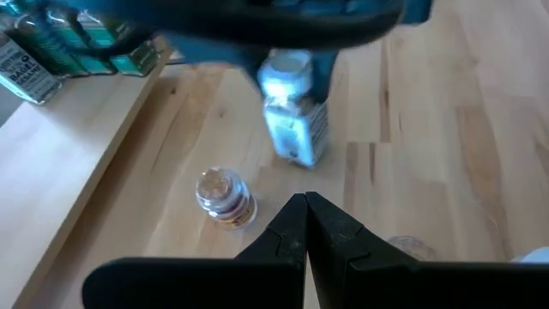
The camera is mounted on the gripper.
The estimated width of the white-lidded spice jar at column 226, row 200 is 39 mm.
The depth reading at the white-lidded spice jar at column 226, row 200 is 219 mm.
